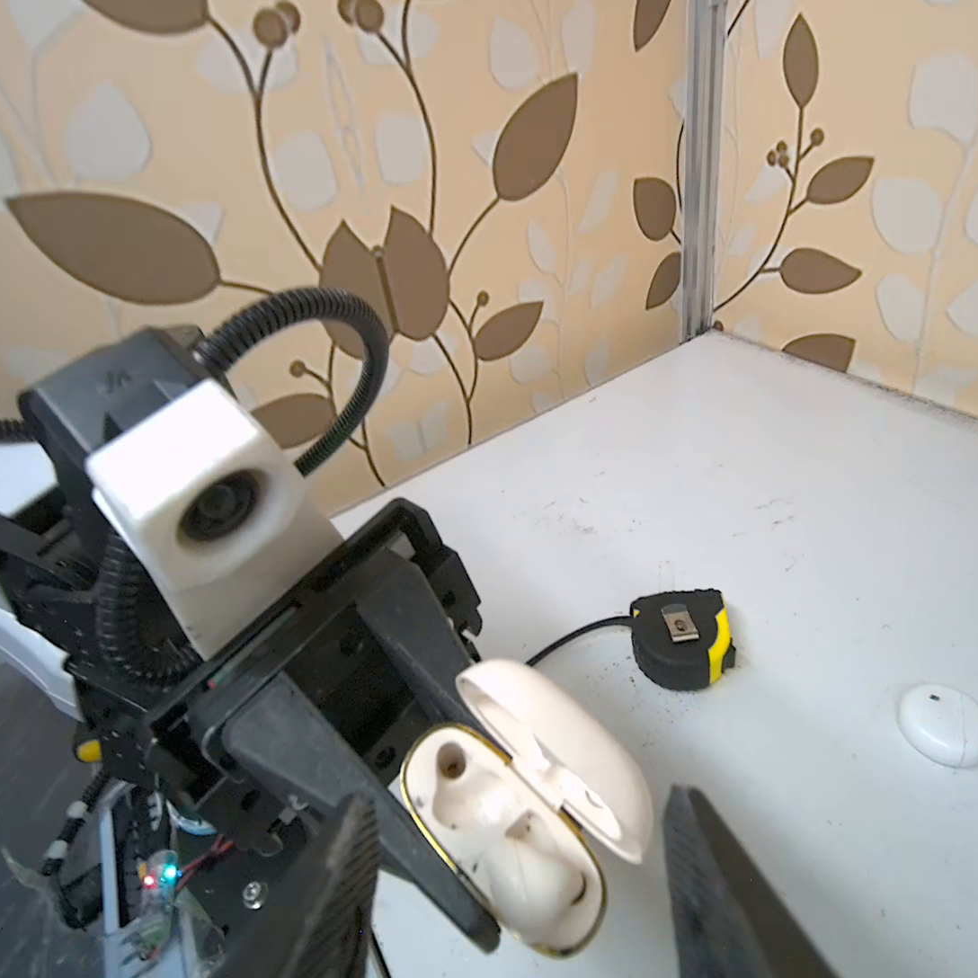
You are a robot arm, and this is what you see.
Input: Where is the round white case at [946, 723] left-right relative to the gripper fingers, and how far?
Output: Right by 263 millimetres
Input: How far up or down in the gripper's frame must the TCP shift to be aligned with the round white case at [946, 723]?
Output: Down by 204 millimetres
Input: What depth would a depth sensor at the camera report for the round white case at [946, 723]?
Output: 372 millimetres
